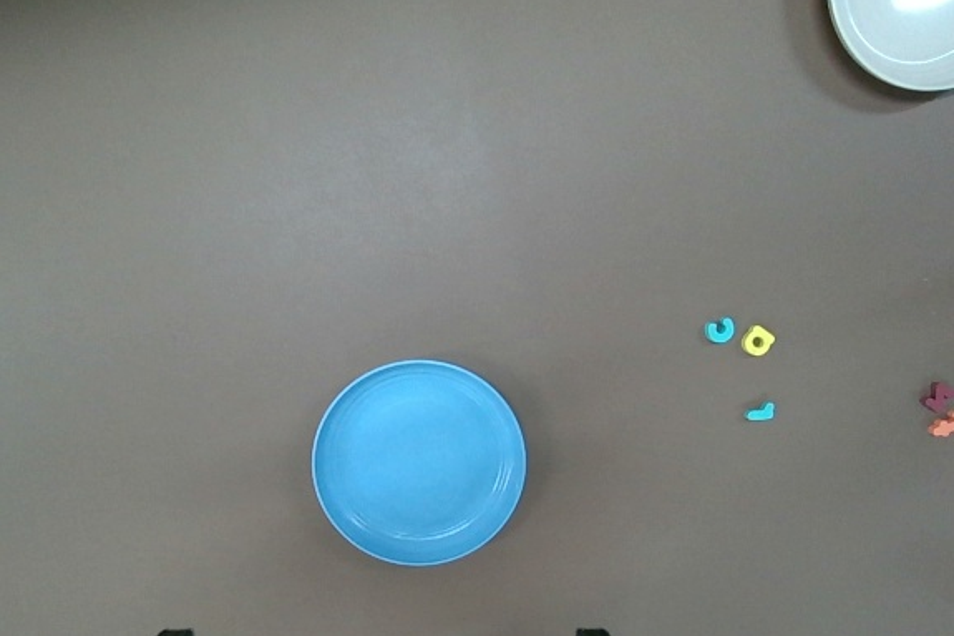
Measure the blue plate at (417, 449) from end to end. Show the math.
True span ≈ 19.7 cm
Endpoints: (312, 463), (525, 463)
Span in pixels = 525 - 312 = 213 px
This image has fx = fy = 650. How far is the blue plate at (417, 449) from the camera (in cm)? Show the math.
Depth = focal length * true span / span in pixels = 650 * 19.7 / 213 = 60.1 cm
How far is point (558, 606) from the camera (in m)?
0.651
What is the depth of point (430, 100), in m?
0.556
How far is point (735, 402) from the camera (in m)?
0.615
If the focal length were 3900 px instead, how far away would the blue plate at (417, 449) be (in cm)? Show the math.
Depth = focal length * true span / span in pixels = 3900 * 19.7 / 213 = 360.7 cm
